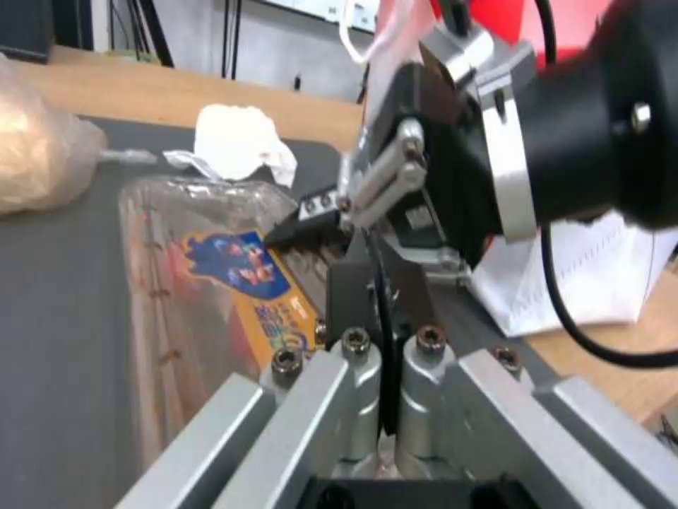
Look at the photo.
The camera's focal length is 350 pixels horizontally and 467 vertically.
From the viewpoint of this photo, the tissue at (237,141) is 13.7 inches away.
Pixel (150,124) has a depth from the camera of 15.4 inches.
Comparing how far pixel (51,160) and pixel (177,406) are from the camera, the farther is pixel (51,160).
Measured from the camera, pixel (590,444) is 2.8 inches away.
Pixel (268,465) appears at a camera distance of 2.4 inches.
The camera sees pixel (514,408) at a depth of 2.7 inches.
